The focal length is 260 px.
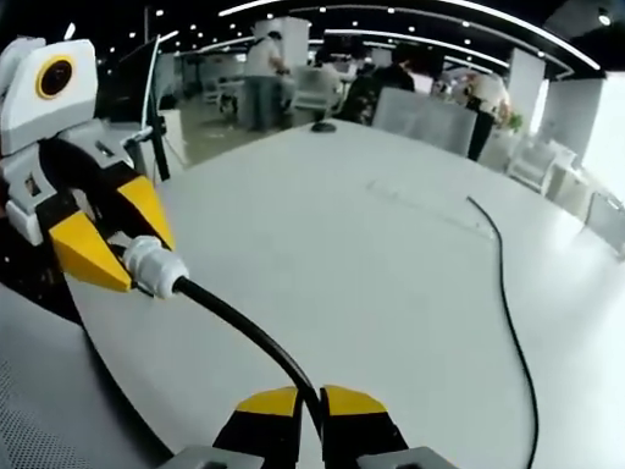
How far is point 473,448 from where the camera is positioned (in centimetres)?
15.4

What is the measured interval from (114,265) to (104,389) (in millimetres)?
243

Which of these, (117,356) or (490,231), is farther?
(490,231)

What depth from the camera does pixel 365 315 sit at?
29.8 centimetres

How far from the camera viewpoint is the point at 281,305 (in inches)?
11.96

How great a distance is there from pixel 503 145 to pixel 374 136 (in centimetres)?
251.2

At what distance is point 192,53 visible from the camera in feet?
13.155

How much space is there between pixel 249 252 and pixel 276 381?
0.205m

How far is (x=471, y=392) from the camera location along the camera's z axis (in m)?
0.209

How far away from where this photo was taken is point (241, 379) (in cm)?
22.3

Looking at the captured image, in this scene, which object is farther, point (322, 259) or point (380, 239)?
point (380, 239)

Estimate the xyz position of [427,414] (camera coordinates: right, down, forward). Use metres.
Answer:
(0.120, 0.177, 0.195)

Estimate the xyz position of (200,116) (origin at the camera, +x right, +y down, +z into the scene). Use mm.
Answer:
(-2045, -2266, 4171)

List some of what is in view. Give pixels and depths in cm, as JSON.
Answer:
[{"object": "gland", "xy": [150, 264], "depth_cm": 9.4}]

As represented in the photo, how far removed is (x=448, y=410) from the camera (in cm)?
19.5

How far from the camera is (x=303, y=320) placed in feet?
0.945

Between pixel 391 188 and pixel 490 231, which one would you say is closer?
pixel 490 231

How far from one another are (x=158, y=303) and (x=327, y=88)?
2863 mm
